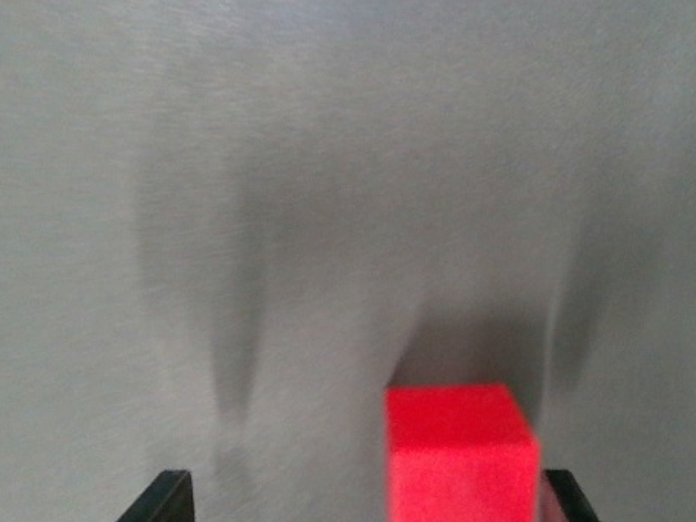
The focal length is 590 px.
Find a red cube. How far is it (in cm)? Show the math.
Pixel: (459, 479)
Edges: (387, 483), (538, 479)
Size in the image = sqrt((538 - 387)**2 + (483 - 479)**2) = 151 px
True size ~ 3.3 cm
Depth = focal length * true size / size in the image = 590 * 3.3 / 151 = 12.9 cm
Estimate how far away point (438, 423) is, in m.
0.14
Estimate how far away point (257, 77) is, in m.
0.14
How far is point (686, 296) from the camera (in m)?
0.15
